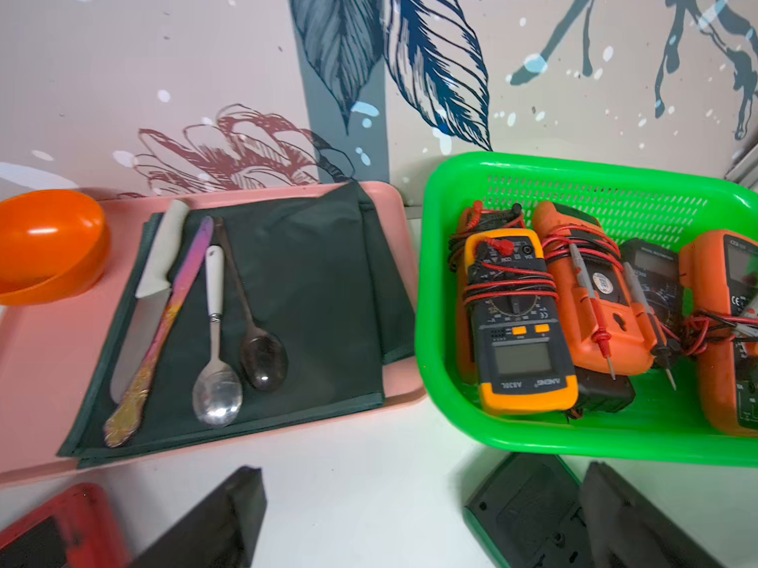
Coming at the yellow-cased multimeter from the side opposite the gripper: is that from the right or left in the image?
right
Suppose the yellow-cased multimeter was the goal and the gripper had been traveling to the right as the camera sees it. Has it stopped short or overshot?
stopped short
